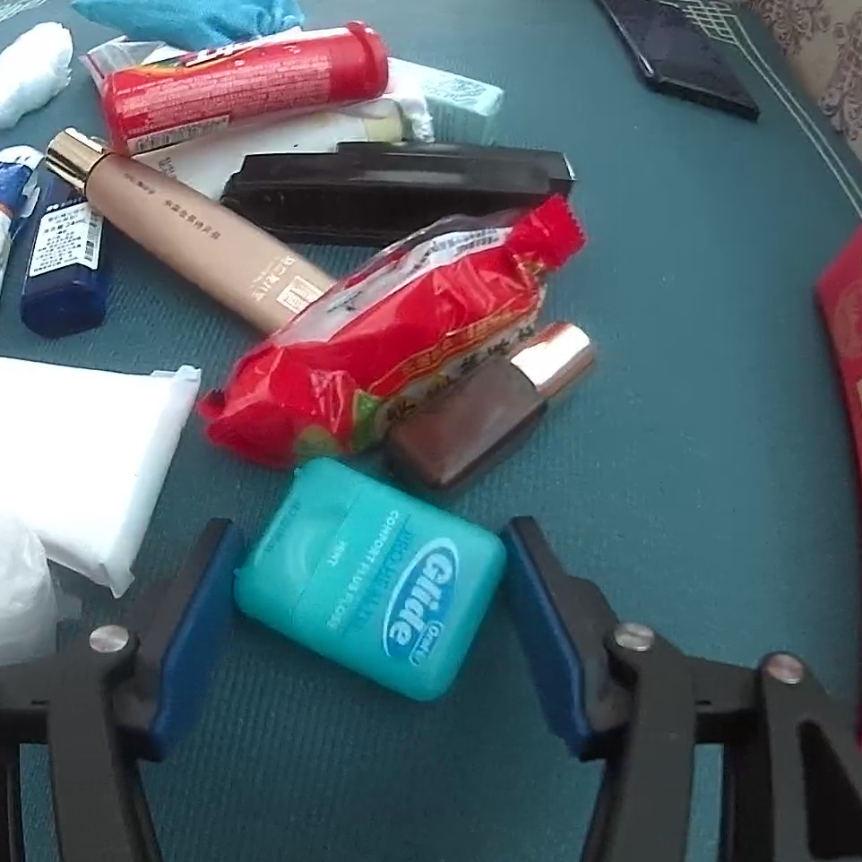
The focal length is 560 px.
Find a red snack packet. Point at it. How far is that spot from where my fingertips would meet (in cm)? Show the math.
Where the fingertips would meet: at (372, 543), depth ~ 12.9 cm
Red snack packet: at (447, 297), depth ~ 12.9 cm
Ahead = object depth - fingertip depth = 12.9 - 12.9 = 0.0 cm
Right of the fingertips ~ 1.8 cm
Down from the fingertips ~ -5.8 cm
Distance = sqrt(ahead**2 + right**2 + down**2) = sqrt(0.0**2 + 1.8**2 + (-5.8)**2) = 6.1 cm
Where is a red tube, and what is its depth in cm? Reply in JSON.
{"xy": [178, 99], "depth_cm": 14.0}
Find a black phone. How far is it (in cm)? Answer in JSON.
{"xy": [676, 58], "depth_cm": 25.3}
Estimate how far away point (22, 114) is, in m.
0.236
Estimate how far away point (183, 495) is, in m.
0.133
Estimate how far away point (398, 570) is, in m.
0.103
